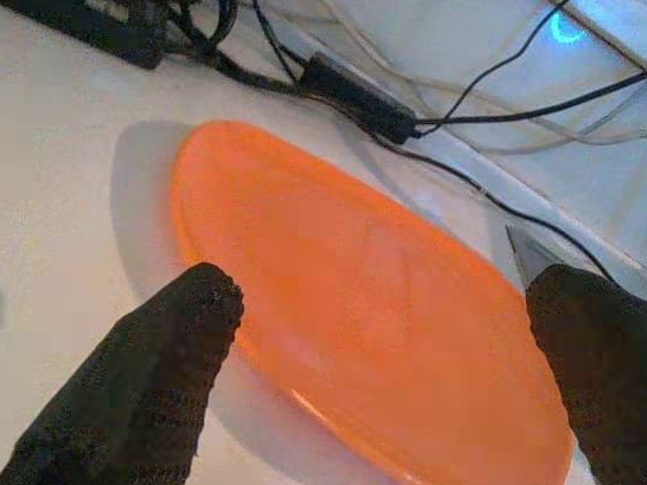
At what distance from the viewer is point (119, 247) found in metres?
0.18

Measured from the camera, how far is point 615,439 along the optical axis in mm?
66

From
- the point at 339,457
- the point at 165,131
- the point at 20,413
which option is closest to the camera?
the point at 20,413

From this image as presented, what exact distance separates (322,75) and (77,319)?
0.39 metres

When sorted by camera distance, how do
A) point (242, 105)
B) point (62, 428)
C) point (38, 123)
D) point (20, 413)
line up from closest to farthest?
point (62, 428)
point (20, 413)
point (38, 123)
point (242, 105)

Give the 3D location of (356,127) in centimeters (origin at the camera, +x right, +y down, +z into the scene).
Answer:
(3.3, -11.4, 47.8)

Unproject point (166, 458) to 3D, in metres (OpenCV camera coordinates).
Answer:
(-0.023, 0.031, 0.069)

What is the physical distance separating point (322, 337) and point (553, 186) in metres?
0.45

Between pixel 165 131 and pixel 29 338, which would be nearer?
pixel 29 338

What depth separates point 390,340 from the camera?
22.1 cm

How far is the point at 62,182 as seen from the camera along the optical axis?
189mm

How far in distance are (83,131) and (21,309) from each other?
108mm

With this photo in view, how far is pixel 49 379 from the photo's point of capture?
13.0 cm

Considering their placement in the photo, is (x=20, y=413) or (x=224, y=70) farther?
(x=224, y=70)

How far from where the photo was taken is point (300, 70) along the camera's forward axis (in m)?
0.49

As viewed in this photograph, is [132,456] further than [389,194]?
No

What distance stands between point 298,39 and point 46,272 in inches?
17.02

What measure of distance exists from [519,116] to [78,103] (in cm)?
38.3

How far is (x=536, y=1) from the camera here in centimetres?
46.4

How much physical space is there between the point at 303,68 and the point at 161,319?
45.8 centimetres

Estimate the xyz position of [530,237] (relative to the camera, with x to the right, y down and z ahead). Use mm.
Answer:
(224, -5, 509)

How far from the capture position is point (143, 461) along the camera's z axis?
0.206 feet

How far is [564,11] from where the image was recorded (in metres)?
0.46
